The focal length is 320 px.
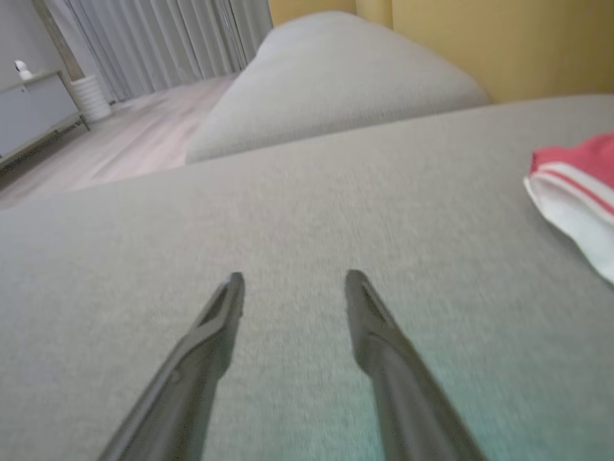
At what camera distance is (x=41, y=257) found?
262 millimetres

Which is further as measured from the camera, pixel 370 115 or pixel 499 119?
pixel 370 115

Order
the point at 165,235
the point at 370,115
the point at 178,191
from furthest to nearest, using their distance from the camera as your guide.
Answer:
the point at 370,115 → the point at 178,191 → the point at 165,235

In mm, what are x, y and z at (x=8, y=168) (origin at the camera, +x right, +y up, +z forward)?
(-2191, 466, 2185)

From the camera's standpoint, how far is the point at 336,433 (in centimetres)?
11.9

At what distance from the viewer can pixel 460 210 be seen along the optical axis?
206 mm

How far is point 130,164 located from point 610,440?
6.373 ft

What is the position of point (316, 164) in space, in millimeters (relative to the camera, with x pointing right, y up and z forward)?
(8, 60, 297)

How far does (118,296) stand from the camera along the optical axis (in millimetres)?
198

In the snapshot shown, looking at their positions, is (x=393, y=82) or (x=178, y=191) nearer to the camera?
(x=178, y=191)

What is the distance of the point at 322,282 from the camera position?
17.7 centimetres

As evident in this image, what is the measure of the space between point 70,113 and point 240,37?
172.3 cm

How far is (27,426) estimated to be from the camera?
0.464ft

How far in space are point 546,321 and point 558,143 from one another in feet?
0.607

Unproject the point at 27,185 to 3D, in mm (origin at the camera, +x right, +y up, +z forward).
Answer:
(-1677, 275, 1793)

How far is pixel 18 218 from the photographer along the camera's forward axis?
1.208 ft

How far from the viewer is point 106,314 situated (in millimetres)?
188

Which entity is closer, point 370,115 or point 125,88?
point 370,115

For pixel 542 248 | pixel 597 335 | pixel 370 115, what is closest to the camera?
pixel 597 335

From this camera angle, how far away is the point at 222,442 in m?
0.122

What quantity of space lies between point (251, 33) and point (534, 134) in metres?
3.518

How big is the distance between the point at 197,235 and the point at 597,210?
0.237 metres

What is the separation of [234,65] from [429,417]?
3.807m
